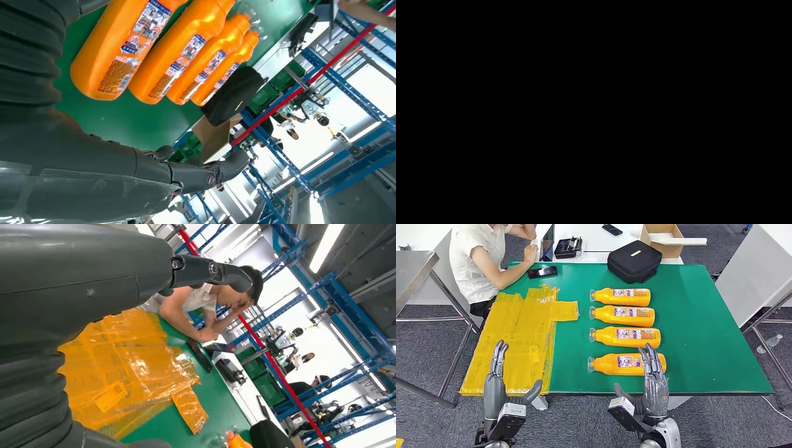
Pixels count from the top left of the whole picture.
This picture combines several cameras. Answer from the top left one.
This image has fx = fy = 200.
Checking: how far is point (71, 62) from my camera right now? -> Point (71, 62) sits about 32.4 centimeters away.
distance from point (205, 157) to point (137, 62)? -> Roughly 67.1 centimeters.
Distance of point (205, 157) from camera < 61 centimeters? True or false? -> false
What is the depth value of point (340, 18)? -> Roughly 236.9 centimeters.
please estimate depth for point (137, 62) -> Close to 32.7 centimeters.
